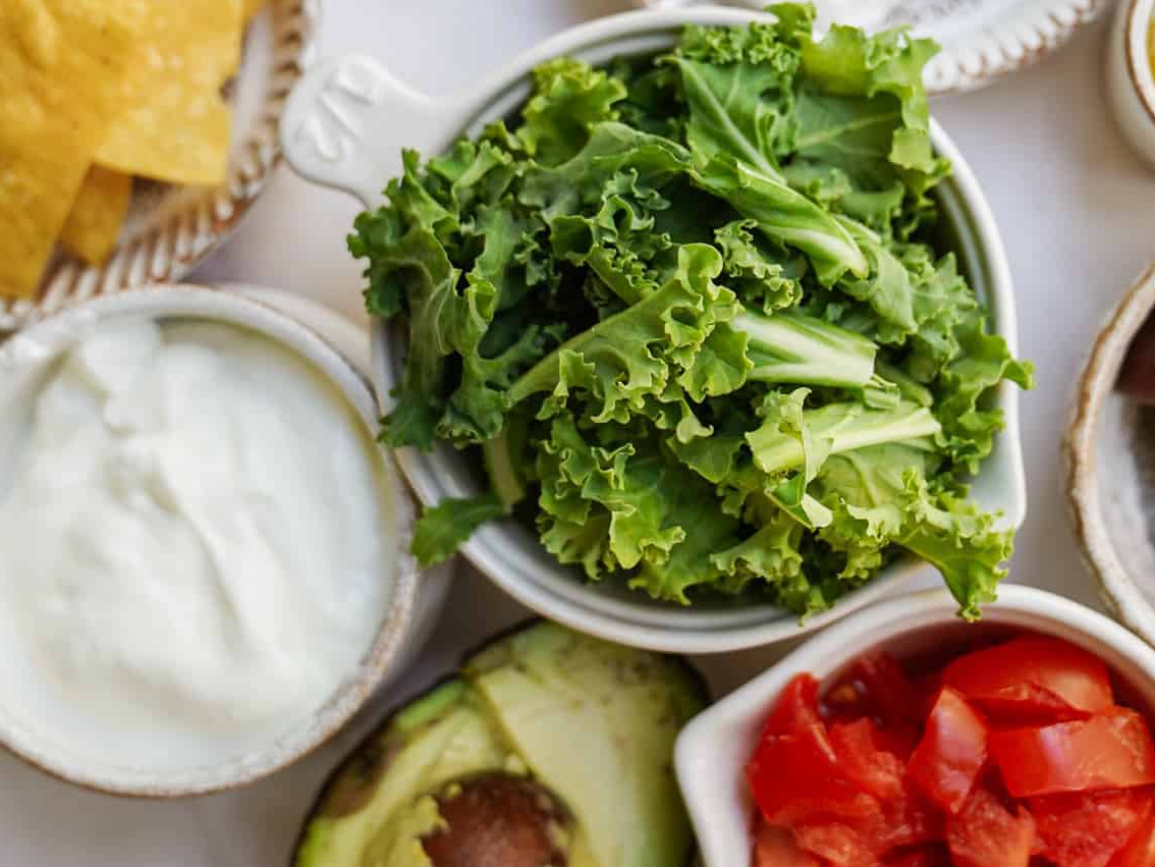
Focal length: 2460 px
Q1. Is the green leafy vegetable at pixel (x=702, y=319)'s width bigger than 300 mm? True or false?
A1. false

